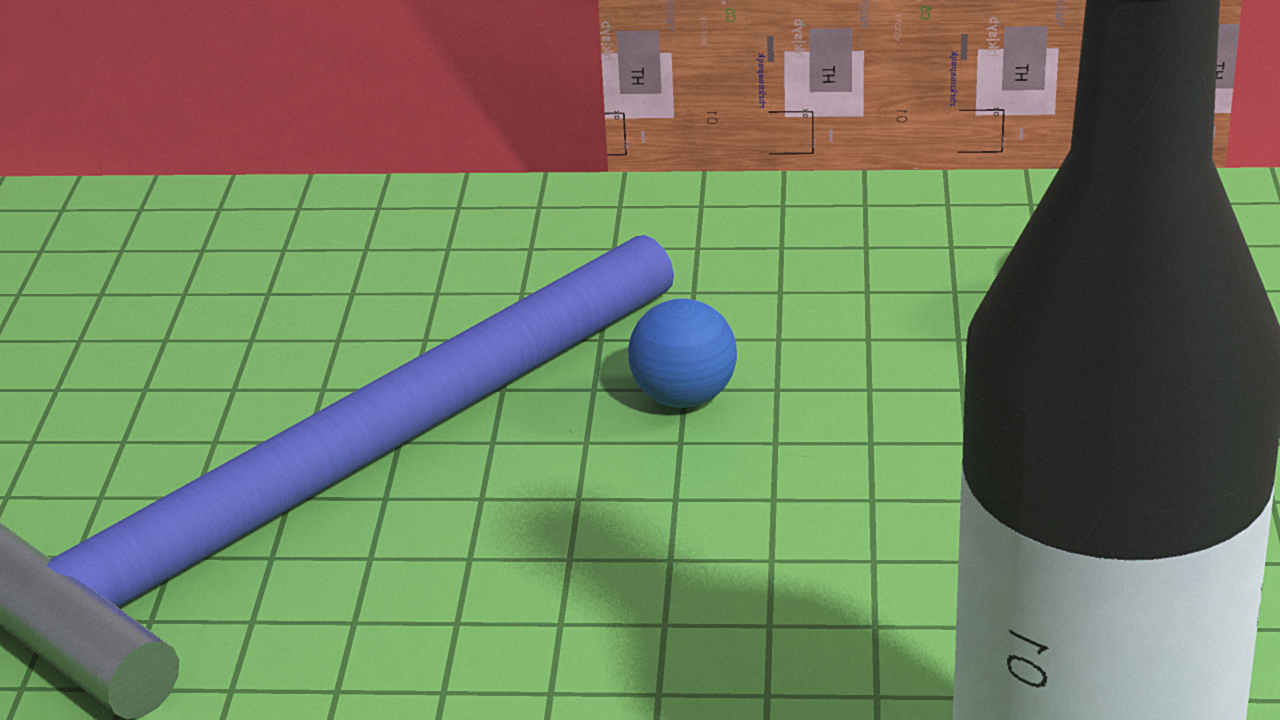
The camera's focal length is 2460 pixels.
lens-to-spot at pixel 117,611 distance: 78.0 cm.
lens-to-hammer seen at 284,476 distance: 84.5 cm.
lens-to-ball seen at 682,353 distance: 87.8 cm.
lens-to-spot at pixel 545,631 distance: 80.0 cm.
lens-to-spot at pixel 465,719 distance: 76.6 cm.
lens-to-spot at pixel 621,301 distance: 94.0 cm.
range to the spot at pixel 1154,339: 55.4 cm.
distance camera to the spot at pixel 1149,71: 53.4 cm.
